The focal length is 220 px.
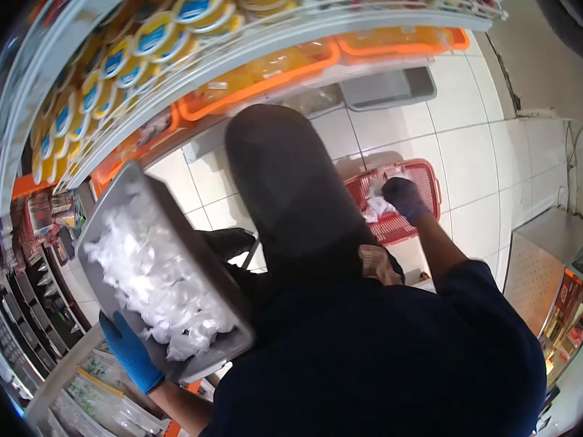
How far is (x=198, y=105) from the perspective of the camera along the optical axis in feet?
1.274

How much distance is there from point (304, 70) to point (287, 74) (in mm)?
31

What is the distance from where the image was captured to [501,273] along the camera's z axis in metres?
0.944

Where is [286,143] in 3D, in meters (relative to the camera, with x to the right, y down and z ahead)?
(-0.008, -0.123, 0.353)

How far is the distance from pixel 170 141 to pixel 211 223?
639 millimetres

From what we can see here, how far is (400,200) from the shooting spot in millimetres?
540

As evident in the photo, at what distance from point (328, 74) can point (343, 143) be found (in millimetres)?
488

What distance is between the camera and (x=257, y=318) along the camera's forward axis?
43.9cm

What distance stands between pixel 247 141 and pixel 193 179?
761 millimetres

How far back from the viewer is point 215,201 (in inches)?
39.94

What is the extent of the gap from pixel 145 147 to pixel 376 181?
24.77 inches

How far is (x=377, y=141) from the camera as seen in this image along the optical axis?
0.878 meters

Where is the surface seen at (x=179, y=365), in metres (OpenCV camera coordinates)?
(-0.258, 0.330, 0.376)

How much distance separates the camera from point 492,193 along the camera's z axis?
84.9 centimetres

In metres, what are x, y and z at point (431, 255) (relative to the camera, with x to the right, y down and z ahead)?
(0.327, 0.087, 0.447)

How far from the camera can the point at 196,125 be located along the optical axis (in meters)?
0.473

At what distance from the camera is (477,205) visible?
0.890m
